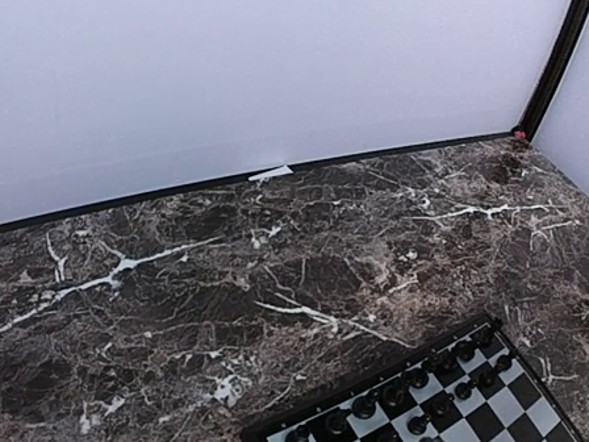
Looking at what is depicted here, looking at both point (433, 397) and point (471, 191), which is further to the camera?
point (471, 191)

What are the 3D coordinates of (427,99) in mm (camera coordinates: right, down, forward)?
(208, -186, 661)

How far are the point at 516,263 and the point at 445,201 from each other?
12.7 centimetres

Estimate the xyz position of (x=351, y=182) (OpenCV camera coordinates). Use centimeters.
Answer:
(7.4, -5.0, 58.2)

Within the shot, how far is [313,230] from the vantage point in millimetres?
503

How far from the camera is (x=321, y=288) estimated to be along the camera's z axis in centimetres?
44.4

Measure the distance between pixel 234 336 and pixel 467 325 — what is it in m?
0.228

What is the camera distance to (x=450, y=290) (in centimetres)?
47.6

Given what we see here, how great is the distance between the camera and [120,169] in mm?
480

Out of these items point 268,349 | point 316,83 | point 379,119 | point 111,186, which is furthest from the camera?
point 379,119

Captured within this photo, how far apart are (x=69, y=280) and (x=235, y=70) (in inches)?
11.13

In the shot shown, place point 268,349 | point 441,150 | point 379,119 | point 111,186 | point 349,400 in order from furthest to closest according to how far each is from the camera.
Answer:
point 441,150, point 379,119, point 111,186, point 268,349, point 349,400

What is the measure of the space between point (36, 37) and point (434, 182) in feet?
1.718

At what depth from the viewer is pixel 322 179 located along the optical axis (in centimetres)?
57.4

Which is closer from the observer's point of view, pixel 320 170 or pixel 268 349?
pixel 268 349

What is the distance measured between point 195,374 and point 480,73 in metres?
0.633

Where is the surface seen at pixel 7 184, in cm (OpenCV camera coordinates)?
(-30.6, -4.2, 41.5)

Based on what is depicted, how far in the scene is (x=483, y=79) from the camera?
0.698 m

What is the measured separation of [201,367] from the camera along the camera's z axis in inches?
14.10

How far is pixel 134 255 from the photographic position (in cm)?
43.1

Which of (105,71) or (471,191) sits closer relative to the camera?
(105,71)

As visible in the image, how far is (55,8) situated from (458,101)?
60.6cm

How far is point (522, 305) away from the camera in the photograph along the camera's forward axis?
18.82 inches
